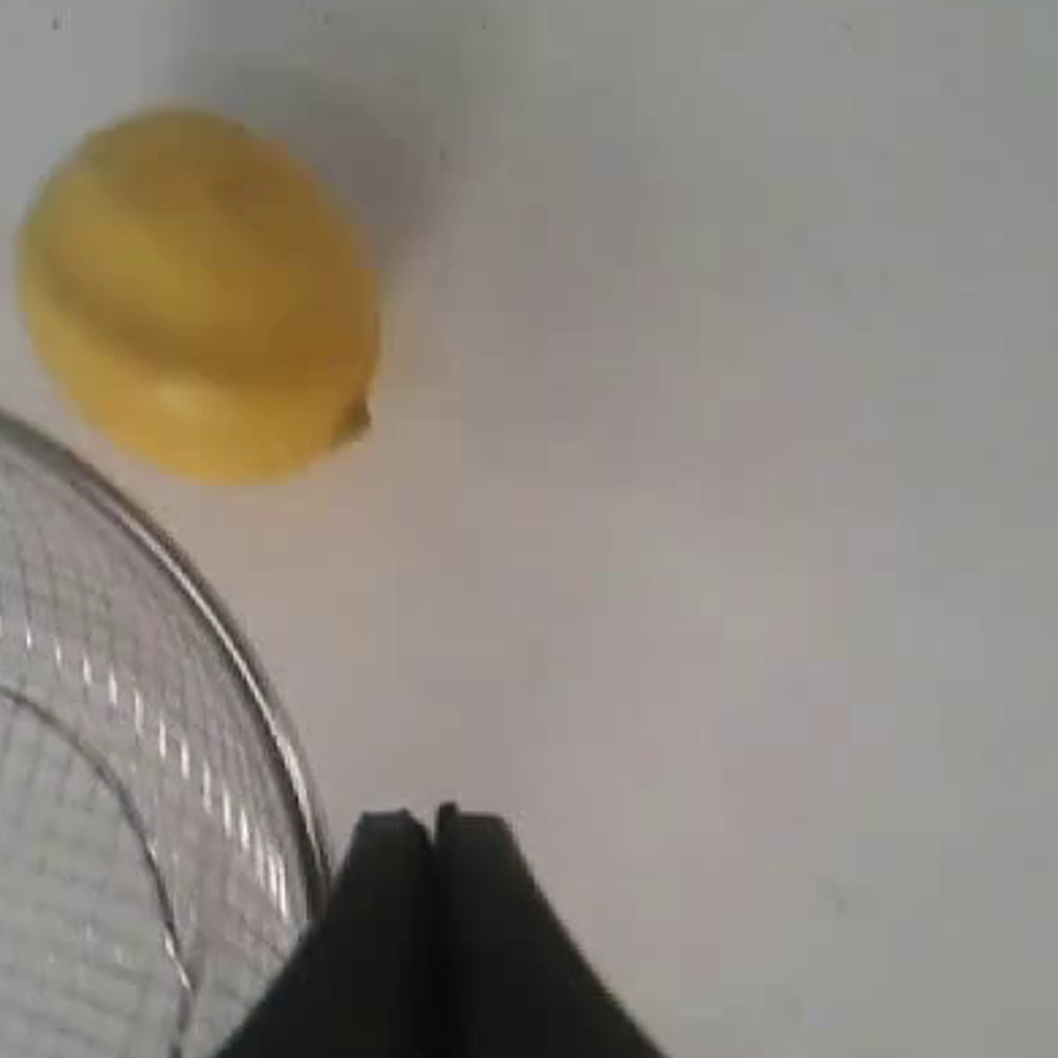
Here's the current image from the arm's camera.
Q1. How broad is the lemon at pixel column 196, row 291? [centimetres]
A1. Roughly 6.3 centimetres.

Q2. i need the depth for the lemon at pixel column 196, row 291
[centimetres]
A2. Estimated at 20.6 centimetres.

